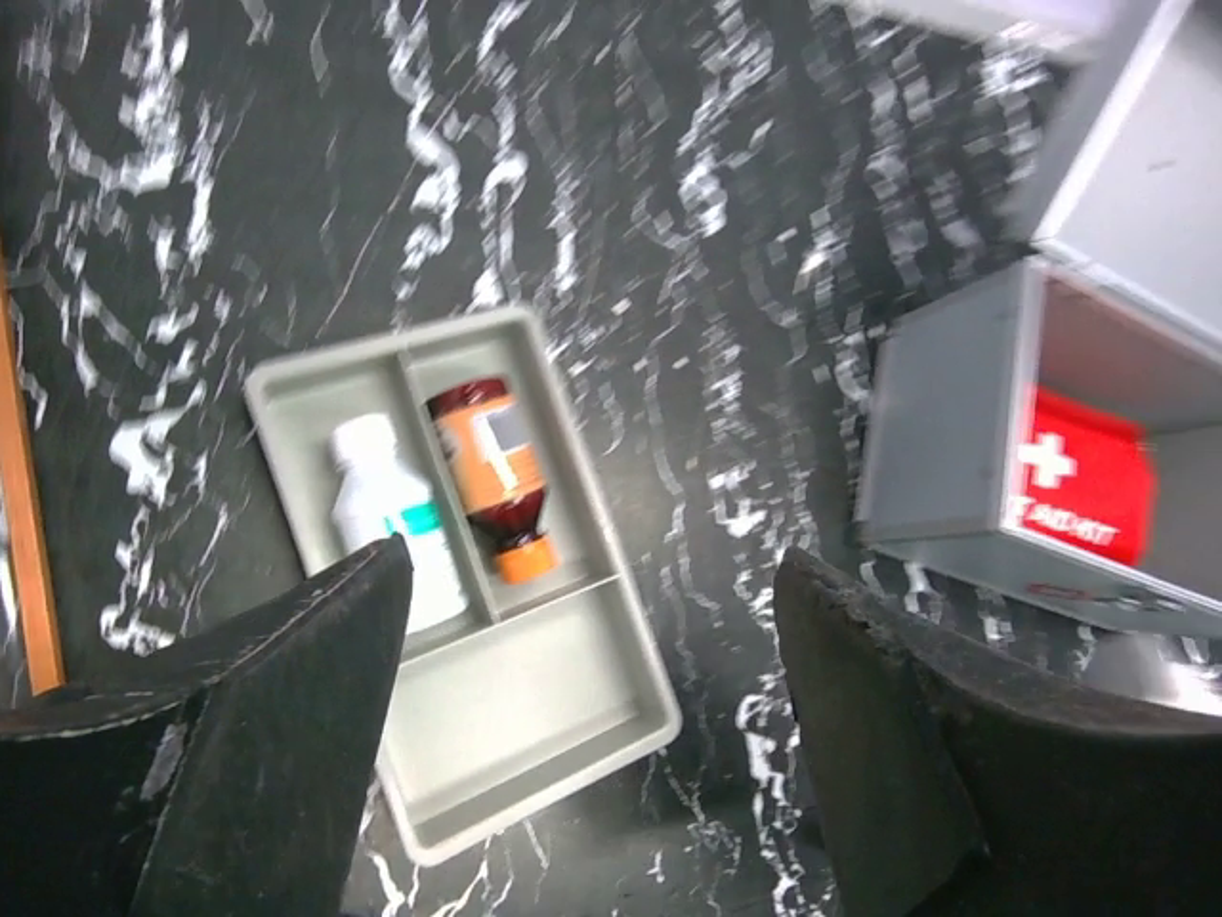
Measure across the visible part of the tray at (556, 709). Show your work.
Actual span ≈ 23.5 cm
Edge pixels: (383, 335), (550, 803)
Span in pixels = sqrt((550 - 383)^2 + (803 - 335)^2) = 497 px
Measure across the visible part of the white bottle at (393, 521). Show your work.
Actual span ≈ 4.3 cm
Edge pixels: (343, 542), (433, 505)
Span in pixels = sqrt((433 - 343)^2 + (542 - 505)^2) = 97 px
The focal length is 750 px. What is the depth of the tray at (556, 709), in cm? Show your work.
Depth = focal length * actual span / span in pixels = 750 * 23.5 / 497 = 35.5 cm
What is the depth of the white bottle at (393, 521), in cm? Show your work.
Depth = focal length * actual span / span in pixels = 750 * 4.3 / 97 = 33.2 cm
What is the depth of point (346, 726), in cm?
11.4
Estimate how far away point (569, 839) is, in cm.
38.4
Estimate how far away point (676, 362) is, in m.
0.45
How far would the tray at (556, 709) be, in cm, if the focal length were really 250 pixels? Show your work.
Depth = focal length * actual span / span in pixels = 250 * 23.5 / 497 = 11.8 cm
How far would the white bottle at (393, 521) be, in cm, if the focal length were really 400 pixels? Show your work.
Depth = focal length * actual span / span in pixels = 400 * 4.3 / 97 = 17.7 cm
